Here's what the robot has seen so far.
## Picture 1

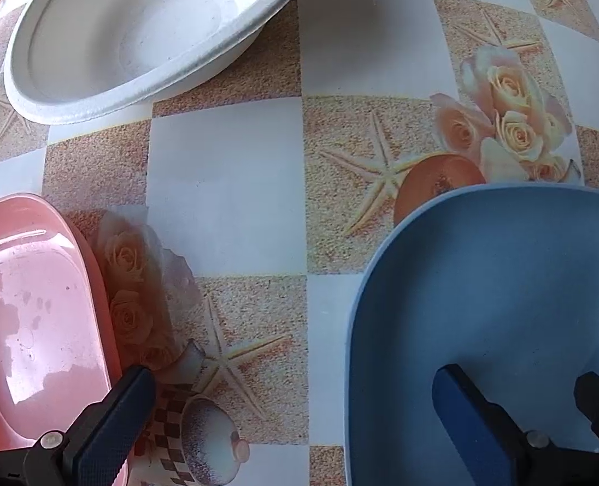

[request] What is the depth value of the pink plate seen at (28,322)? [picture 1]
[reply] approximately 135 mm
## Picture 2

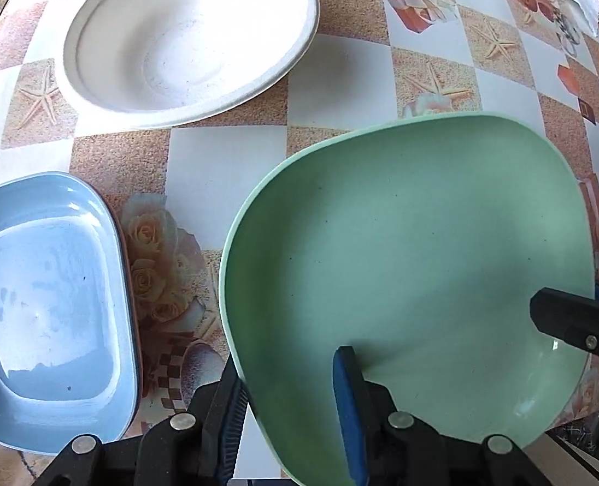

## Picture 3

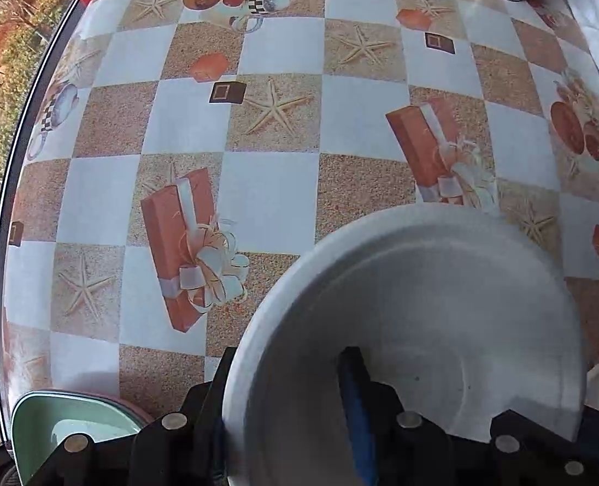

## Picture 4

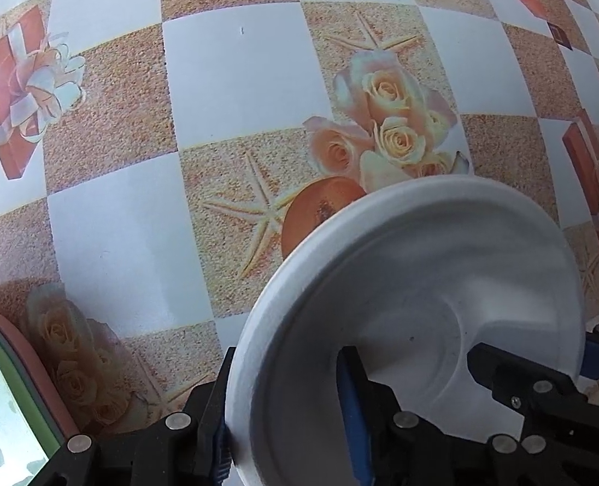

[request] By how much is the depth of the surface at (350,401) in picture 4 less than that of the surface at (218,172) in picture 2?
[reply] 95 mm
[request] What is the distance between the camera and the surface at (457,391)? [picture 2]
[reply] approximately 142 mm
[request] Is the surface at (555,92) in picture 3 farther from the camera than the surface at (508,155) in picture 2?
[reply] yes
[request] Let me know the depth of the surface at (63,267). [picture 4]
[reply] approximately 125 mm
